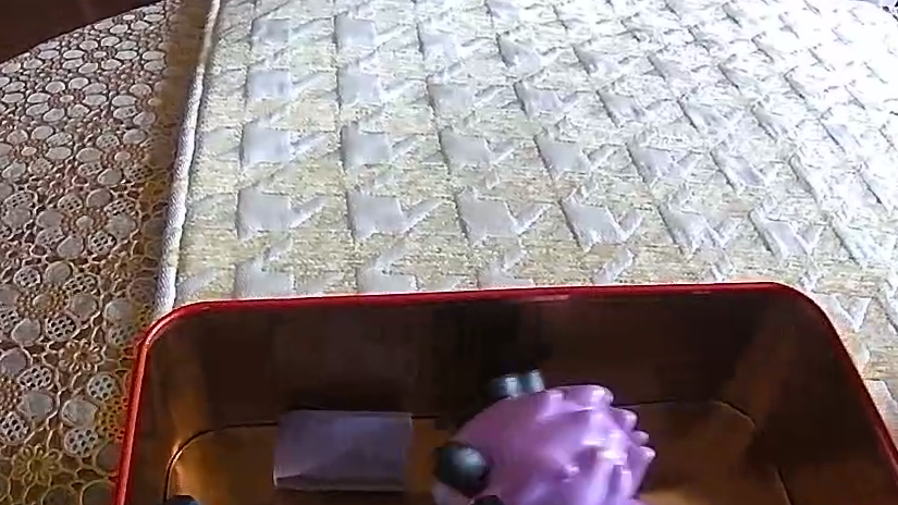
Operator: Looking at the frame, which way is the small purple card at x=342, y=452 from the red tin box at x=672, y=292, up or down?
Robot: Down.
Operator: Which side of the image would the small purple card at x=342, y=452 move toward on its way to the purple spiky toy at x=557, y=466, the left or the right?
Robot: Right.
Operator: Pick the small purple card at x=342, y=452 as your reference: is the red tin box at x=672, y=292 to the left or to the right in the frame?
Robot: Right.
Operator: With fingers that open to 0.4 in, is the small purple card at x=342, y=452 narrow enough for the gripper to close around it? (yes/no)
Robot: No.
